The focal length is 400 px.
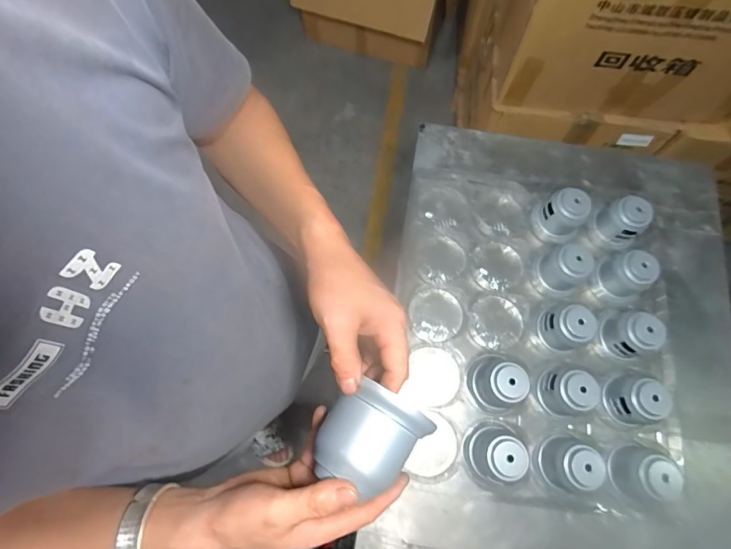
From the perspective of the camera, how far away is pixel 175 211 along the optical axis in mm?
266

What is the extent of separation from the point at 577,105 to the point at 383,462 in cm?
115.7

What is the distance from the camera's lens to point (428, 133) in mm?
866

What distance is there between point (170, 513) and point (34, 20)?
1.099 feet

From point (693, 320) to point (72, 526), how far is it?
3.078 feet

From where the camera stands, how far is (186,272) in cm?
28.7

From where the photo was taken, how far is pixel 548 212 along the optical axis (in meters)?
0.73

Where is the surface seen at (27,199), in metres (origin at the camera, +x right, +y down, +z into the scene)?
(-0.155, -0.034, 0.184)

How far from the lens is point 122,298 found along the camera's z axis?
0.805 ft

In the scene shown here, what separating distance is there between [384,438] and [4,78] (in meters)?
0.31

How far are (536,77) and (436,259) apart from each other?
2.095ft

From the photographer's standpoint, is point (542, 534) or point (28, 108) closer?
point (28, 108)

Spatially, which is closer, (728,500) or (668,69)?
(728,500)

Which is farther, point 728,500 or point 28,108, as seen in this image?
point 728,500

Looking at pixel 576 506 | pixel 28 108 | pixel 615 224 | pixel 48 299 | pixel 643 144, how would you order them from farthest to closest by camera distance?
1. pixel 643 144
2. pixel 615 224
3. pixel 576 506
4. pixel 48 299
5. pixel 28 108

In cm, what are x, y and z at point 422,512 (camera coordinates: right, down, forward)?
(8.8, 36.8, 62.0)

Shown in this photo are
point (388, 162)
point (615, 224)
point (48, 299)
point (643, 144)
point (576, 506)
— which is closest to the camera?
point (48, 299)

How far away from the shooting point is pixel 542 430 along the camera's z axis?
66.2 centimetres

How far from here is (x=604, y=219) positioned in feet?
2.50

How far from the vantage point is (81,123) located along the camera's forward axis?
0.661ft

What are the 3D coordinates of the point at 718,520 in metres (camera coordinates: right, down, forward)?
(0.552, 0.385, 0.628)

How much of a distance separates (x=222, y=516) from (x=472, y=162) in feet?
2.47

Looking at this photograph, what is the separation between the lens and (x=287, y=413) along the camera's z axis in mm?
1478
